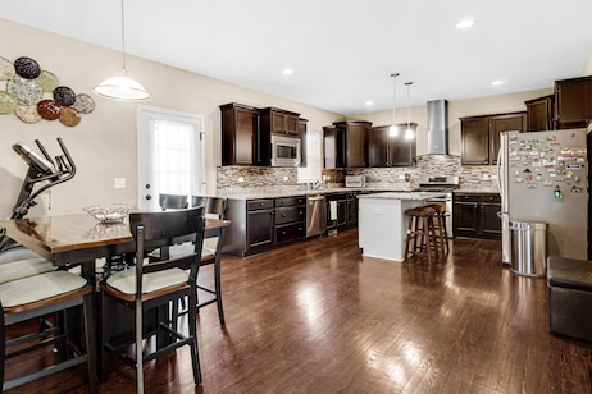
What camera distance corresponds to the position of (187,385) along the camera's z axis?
6.46ft

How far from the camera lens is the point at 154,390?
1.91 meters

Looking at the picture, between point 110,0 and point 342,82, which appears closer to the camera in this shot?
point 110,0

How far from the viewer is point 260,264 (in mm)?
4628

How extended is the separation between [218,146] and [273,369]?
372cm

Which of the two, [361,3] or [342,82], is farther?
[342,82]

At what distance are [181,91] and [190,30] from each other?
137cm

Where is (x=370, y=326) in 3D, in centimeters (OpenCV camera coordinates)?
(56, 100, 278)

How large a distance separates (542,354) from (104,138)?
4384 millimetres

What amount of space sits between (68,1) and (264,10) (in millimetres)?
1703

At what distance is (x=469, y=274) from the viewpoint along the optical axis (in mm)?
4237

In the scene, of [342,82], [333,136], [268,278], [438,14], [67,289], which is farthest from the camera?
[333,136]

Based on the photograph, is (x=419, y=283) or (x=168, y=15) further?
(x=419, y=283)

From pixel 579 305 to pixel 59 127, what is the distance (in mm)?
4743

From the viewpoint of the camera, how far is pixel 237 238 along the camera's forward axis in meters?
5.01

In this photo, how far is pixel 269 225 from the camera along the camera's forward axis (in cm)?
535

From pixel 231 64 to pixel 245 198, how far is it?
1878 millimetres

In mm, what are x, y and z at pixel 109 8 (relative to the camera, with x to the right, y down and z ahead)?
(-1681, -1700, 2861)

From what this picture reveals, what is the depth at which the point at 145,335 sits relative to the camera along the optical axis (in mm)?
2239

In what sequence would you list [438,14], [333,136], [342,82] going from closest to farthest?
[438,14] < [342,82] < [333,136]

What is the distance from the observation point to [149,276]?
1984mm

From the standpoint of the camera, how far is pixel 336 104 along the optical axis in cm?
733

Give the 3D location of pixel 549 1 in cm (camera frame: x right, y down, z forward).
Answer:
(224, -175, 313)
